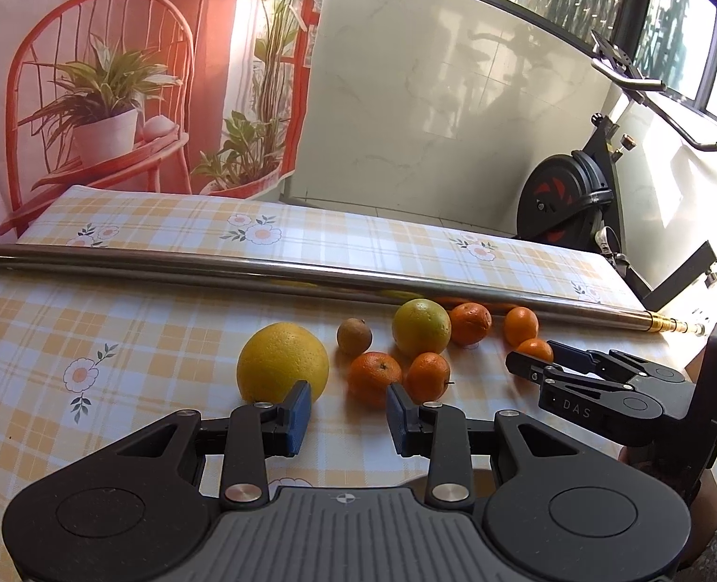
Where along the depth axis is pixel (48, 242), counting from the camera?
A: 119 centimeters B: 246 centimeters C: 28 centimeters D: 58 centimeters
C
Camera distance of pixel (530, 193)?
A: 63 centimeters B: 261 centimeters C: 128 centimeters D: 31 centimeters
C
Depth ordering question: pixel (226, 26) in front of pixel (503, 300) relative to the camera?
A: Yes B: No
B
